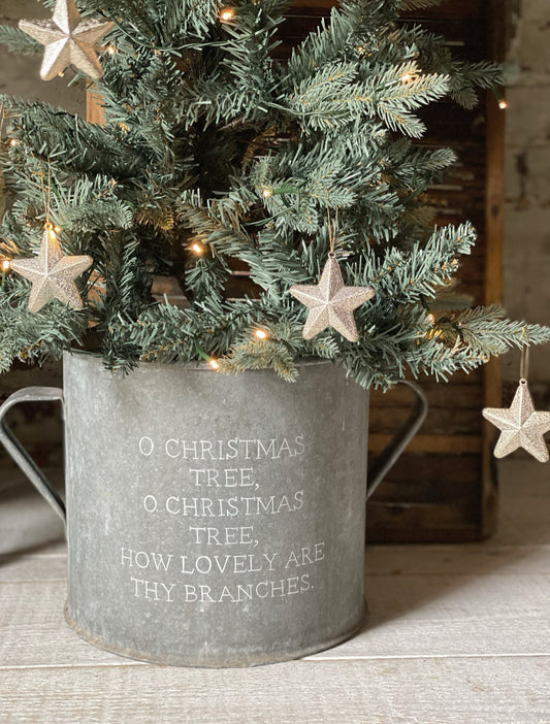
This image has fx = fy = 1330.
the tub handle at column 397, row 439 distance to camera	1003 millimetres
